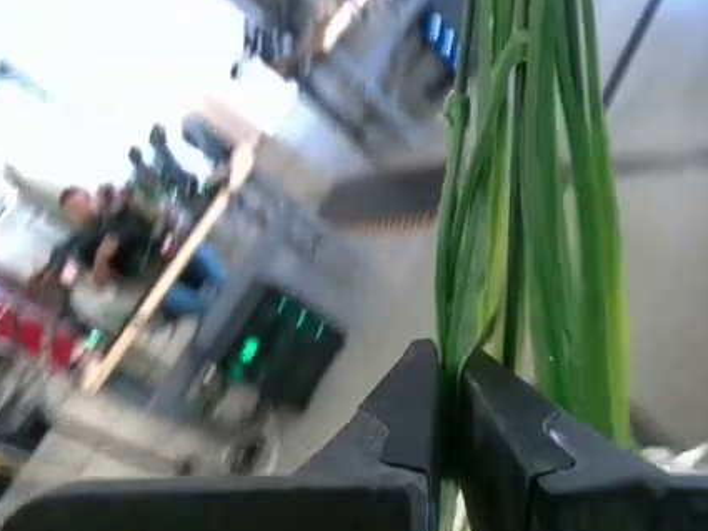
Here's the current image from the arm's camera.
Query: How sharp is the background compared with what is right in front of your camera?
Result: The background is badly blurred, while the things close to the camera are much sharper.
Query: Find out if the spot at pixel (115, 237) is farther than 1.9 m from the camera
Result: Yes
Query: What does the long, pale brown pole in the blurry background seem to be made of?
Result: Probably wood.
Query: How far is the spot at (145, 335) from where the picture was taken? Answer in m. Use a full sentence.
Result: Measured from the camera, the spot at (145, 335) is 2.68 m away.
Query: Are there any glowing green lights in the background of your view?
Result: Yes, several green lights glow on a dark object in the background.
